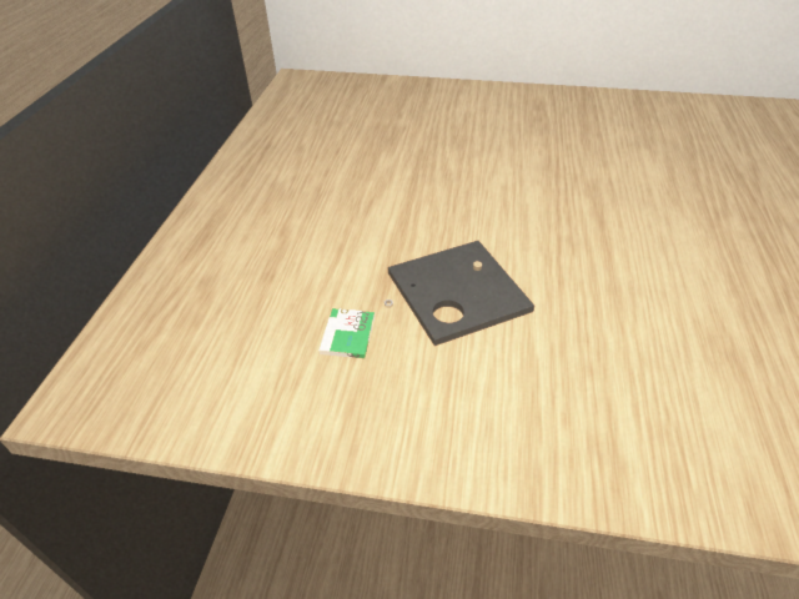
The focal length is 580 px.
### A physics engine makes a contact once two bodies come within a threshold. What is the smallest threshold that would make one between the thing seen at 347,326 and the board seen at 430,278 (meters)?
0.043

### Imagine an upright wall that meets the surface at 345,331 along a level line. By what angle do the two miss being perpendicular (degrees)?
0

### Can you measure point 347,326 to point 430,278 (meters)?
0.122

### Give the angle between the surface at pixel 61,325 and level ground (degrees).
90

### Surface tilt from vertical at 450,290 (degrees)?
90

